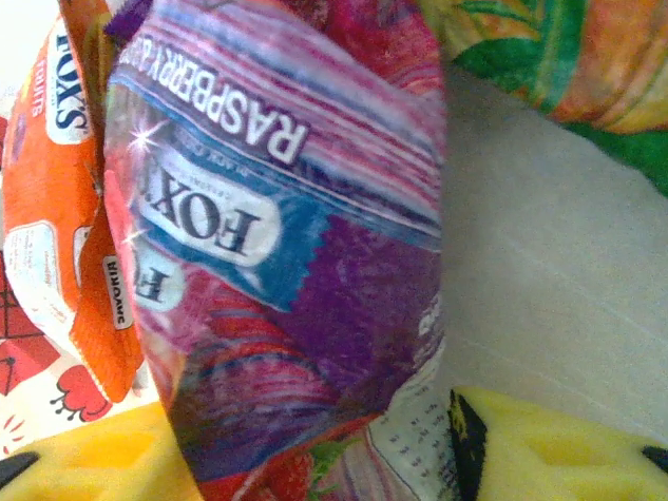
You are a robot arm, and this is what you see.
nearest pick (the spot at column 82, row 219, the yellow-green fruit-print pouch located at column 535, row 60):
yellow-green fruit-print pouch located at column 535, row 60
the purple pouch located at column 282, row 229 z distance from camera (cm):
5
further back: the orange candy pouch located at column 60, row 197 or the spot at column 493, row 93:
orange candy pouch located at column 60, row 197
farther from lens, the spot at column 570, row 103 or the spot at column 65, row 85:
spot at column 65, row 85
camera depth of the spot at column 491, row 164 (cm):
8
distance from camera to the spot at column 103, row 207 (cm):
12
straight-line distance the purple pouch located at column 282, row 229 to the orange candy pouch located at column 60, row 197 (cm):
10
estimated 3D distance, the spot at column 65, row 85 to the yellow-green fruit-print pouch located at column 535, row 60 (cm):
13
